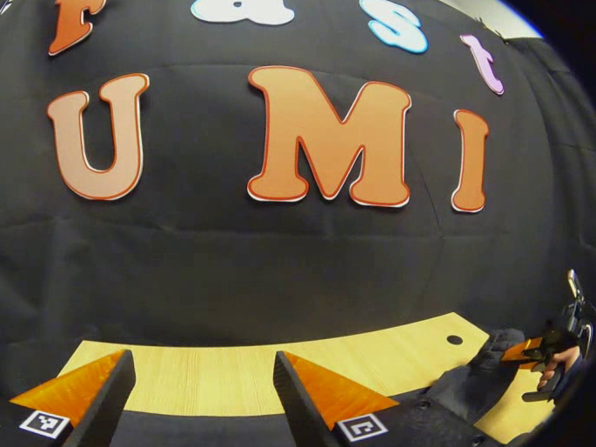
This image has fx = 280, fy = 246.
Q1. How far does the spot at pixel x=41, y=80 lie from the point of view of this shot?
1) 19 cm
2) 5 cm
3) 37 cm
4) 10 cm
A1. 3

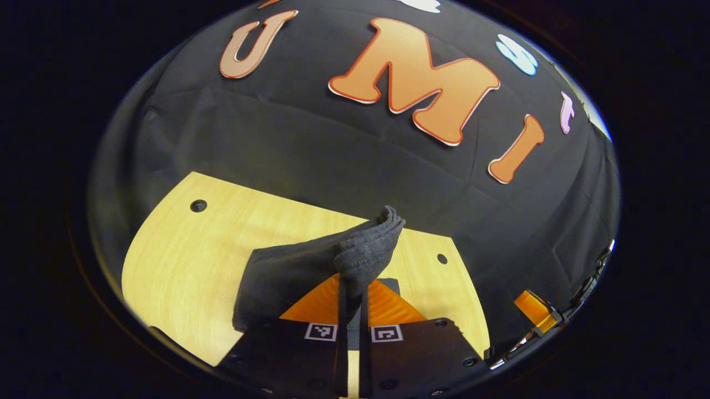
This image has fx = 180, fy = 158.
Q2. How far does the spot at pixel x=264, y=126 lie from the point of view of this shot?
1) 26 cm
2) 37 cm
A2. 2

